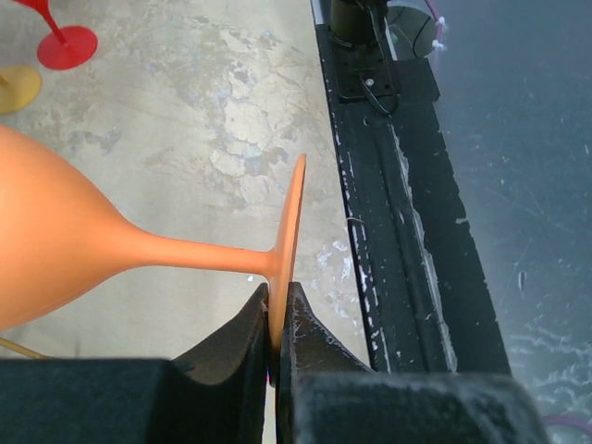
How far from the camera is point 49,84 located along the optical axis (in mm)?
479

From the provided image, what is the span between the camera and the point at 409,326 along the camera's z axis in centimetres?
34.2

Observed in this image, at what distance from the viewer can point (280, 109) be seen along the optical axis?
0.451 m

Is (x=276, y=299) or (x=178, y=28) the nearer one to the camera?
(x=276, y=299)

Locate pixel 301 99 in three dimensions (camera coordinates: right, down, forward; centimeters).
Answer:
(0.6, -14.0, 45.6)

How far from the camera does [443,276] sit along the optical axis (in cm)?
35.4

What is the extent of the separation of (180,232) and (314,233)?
131mm

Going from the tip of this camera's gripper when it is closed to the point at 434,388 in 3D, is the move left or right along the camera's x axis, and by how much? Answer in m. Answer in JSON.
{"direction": "right", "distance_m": 0.016}

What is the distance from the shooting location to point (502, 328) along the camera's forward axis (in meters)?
0.334

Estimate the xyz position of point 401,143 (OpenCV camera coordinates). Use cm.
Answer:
(11.1, -8.2, 41.5)

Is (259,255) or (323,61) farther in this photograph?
(323,61)

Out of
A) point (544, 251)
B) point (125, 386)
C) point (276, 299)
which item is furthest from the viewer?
point (544, 251)

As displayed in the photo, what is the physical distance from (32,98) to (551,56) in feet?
2.007

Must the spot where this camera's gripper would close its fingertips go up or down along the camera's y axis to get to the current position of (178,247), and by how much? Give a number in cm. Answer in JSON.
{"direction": "up", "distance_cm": 1.8}

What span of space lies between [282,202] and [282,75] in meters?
0.169

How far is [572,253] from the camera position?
1.178ft

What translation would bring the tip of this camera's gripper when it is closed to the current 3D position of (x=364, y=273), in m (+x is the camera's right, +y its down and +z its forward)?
(0.068, 0.021, 0.217)

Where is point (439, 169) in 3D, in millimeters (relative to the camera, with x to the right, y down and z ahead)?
(146, -53, 401)

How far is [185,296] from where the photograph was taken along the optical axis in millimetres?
365

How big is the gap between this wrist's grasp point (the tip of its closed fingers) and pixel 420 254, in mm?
250

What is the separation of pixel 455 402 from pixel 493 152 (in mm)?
430

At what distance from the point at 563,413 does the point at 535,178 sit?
0.710ft

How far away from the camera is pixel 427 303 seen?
34.8 cm

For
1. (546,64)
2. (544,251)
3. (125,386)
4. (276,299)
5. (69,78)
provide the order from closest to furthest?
(125,386)
(276,299)
(544,251)
(546,64)
(69,78)

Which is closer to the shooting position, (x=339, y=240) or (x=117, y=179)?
(x=339, y=240)

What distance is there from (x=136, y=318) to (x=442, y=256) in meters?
0.284

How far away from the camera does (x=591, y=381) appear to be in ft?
1.032
